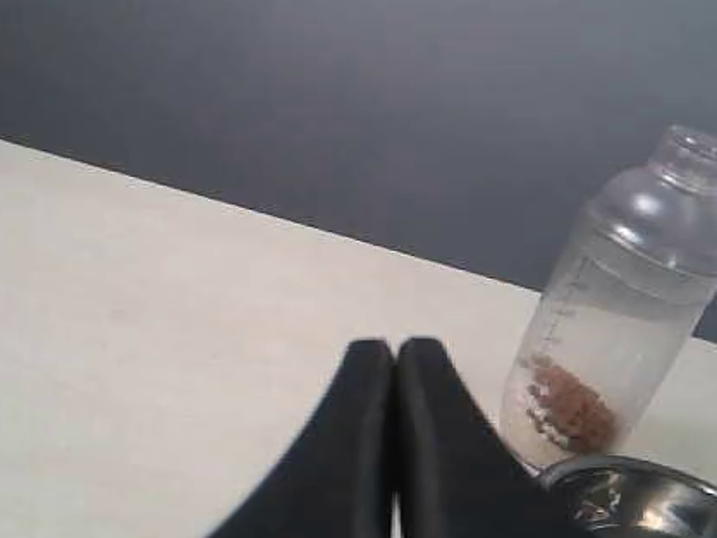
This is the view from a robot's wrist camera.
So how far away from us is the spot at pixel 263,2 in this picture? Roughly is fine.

Approximately 98 centimeters.

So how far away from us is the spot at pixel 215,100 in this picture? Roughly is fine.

Approximately 104 centimeters.

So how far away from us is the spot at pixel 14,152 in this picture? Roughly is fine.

Approximately 68 centimeters.

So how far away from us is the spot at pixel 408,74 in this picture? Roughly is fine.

Approximately 101 centimeters.

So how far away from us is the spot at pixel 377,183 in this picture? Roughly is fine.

Approximately 108 centimeters.

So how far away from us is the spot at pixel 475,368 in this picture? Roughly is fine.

Approximately 63 centimeters.

